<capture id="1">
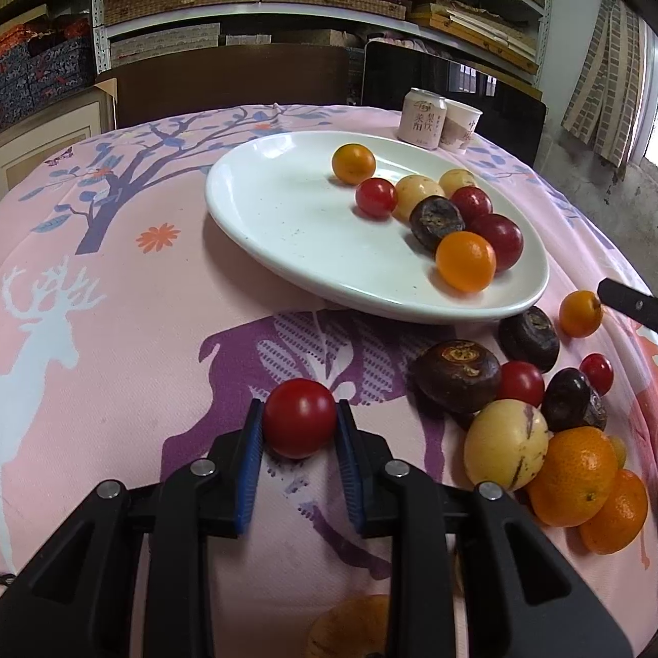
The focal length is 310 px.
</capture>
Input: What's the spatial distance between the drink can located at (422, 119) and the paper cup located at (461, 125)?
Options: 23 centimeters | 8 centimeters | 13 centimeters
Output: 8 centimeters
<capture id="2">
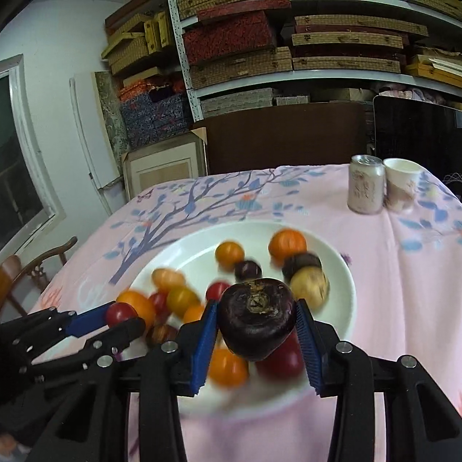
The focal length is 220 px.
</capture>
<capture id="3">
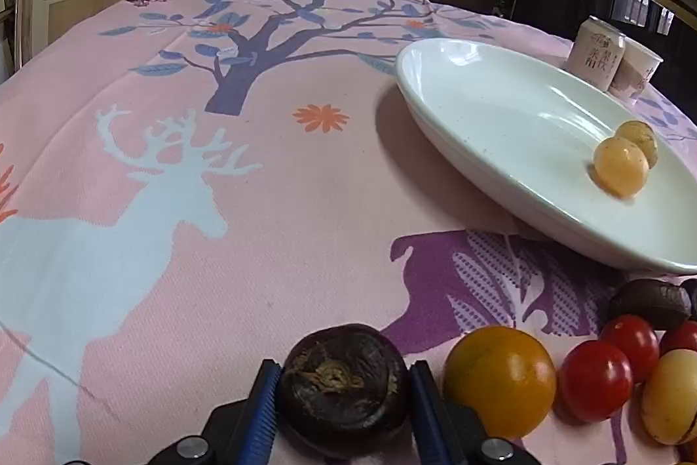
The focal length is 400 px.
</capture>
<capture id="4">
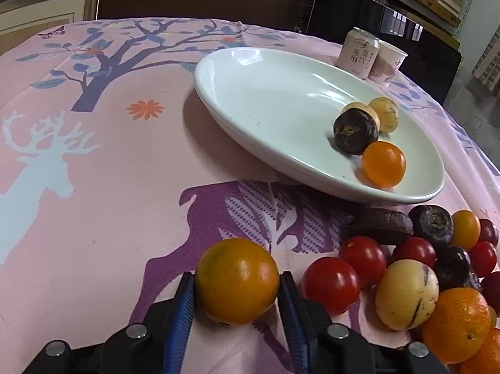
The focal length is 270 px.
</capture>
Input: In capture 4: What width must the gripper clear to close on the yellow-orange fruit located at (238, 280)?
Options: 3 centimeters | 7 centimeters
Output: 3 centimeters
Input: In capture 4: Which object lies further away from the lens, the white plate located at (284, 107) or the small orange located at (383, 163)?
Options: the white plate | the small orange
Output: the white plate
